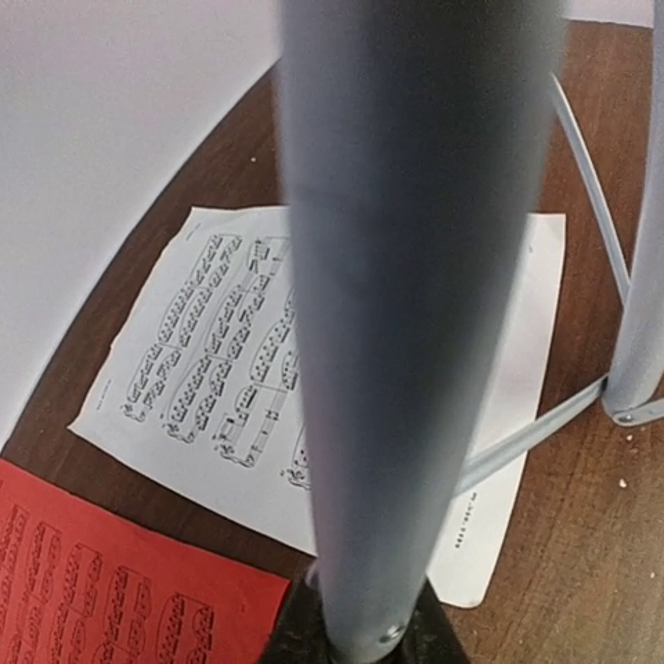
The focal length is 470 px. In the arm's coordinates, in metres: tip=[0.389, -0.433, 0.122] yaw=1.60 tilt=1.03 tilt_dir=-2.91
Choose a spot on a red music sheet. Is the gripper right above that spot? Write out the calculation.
Red music sheet: at (69, 584)
Going straight down, the gripper lands at: (441, 596)
Gap right in the image: about -0.232 m
Gap up in the image: about -0.009 m (as if seen from straight overhead; perspective puts the point's pixel above the landing spot)
Image right, in the arm's axes = (cos(yaw), sin(yaw)) = (cos(1.60), sin(1.60)) = (-0.029, 1.000)
Image up, in the arm's axes = (-sin(yaw), cos(yaw)) = (-1.000, -0.029)
Move = gap right * image right + gap up * image up = -0.232 * (-0.029, 1.000) + (-0.009) * (-1.000, -0.029) = (0.016, -0.232) m
Goal = tip + move = (0.389, -0.433) + (0.016, -0.232) = (0.405, -0.665) m
Distance to move = sqrt(0.016^2 + (-0.232)^2) = 0.233 m
Lined up (within 0.02 m)? 0.233 >= 0.02, so no
